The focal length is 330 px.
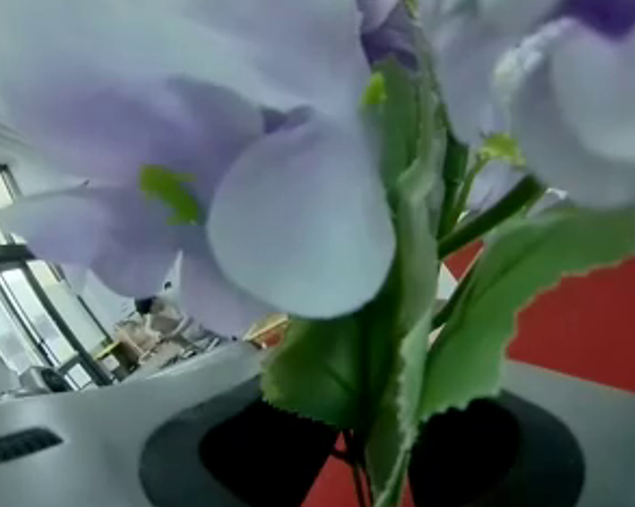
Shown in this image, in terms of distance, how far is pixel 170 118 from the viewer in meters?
0.06

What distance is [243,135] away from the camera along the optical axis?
61mm

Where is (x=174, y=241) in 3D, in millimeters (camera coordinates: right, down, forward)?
(-34, -2, 76)

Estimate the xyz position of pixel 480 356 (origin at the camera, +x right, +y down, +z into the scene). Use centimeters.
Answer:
(3.7, 2.5, 7.0)

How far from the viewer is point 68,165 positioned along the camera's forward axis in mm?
62

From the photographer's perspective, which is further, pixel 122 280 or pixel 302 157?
pixel 122 280

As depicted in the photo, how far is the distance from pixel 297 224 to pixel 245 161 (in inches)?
0.58

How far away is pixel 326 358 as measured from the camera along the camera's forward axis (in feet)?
0.26

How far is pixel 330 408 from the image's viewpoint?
8.1cm

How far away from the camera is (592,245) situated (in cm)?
5.7

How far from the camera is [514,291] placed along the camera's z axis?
0.231ft

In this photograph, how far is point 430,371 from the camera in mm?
76

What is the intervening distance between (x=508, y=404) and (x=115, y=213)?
0.10 meters

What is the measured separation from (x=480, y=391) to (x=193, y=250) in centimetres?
7.2

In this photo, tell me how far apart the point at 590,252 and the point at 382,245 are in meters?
0.05

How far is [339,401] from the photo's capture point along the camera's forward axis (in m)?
0.08

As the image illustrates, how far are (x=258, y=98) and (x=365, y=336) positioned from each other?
58 millimetres

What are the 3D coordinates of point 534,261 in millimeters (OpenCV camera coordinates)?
(51, 4, 68)

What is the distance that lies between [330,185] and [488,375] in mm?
55
